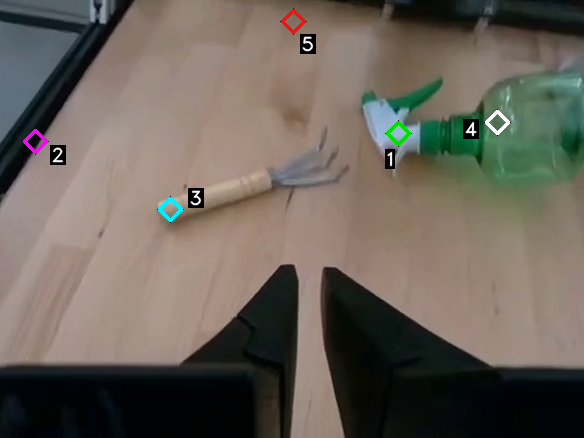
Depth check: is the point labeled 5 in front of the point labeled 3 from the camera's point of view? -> no
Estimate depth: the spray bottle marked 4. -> roughly 12.0 in
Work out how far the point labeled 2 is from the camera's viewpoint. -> roughly 13.6 in
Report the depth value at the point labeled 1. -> roughly 13.5 in
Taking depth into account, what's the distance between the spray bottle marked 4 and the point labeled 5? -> roughly 10.1 in
